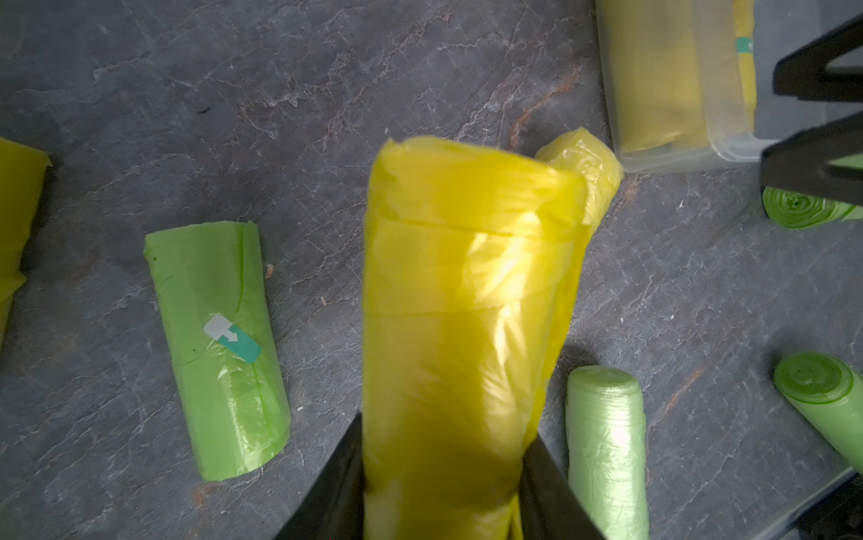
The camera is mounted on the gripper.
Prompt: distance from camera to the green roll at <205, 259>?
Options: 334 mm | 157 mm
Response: 157 mm

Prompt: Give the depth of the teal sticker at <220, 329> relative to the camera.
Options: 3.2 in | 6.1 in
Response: 6.1 in

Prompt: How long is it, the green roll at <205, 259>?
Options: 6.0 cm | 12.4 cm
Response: 12.4 cm

